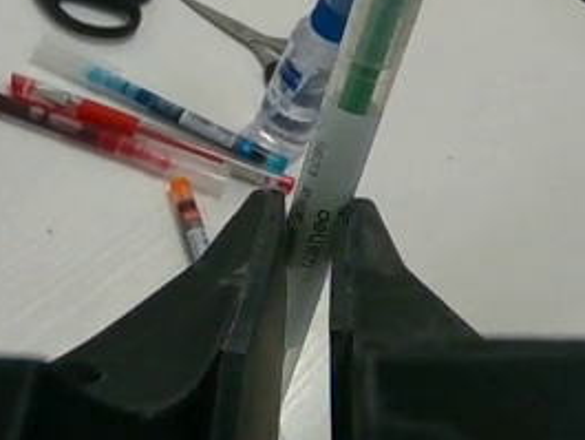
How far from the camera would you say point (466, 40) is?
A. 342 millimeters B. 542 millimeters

B

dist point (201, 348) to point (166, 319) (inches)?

0.4 inches

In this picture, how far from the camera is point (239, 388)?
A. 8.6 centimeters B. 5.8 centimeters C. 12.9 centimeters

A

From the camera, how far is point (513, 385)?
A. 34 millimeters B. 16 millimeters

A

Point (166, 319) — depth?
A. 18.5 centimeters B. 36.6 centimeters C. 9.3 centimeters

C

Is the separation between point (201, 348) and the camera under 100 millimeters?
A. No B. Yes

B

